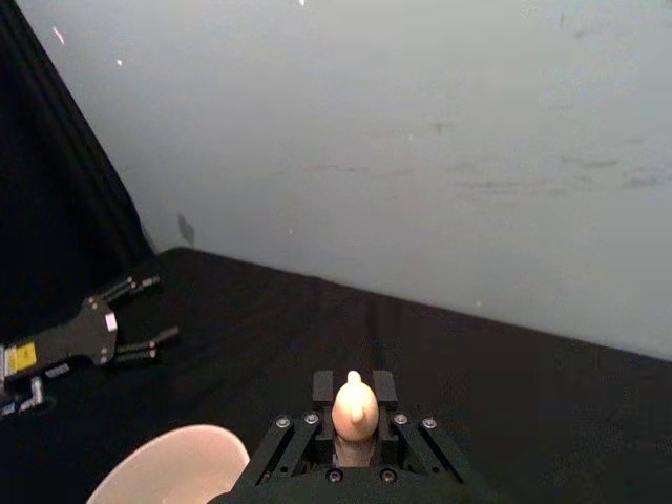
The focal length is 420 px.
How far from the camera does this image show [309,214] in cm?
58.1

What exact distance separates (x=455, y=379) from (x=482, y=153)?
0.215 meters

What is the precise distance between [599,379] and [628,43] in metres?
0.266

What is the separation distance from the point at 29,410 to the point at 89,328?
8.1 cm

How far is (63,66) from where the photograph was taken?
0.827m

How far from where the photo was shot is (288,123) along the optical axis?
1.683ft

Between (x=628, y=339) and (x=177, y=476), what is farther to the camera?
(x=628, y=339)

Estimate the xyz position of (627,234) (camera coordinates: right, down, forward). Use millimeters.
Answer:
(239, -14, 333)

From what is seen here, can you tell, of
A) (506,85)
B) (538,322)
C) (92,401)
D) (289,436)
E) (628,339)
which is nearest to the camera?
(289,436)

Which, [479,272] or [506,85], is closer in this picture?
[506,85]

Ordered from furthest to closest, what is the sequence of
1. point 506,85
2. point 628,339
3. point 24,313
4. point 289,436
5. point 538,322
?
point 24,313
point 538,322
point 628,339
point 506,85
point 289,436

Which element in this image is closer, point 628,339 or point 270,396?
point 628,339

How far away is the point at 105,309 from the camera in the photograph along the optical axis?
41.2cm

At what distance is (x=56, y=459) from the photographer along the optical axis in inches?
17.37

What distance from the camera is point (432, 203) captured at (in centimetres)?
43.9

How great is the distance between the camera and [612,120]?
30.0cm

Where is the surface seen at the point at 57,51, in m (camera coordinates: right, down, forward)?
(-0.547, -0.397, 0.810)

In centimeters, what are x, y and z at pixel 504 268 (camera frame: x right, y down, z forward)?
(17.5, 1.6, 42.4)

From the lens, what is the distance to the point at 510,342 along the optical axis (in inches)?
16.54

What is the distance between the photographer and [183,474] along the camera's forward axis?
0.343m

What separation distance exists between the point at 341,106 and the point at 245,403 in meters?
0.338

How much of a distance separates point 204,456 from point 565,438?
28.9 cm

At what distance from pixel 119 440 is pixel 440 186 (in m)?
0.435
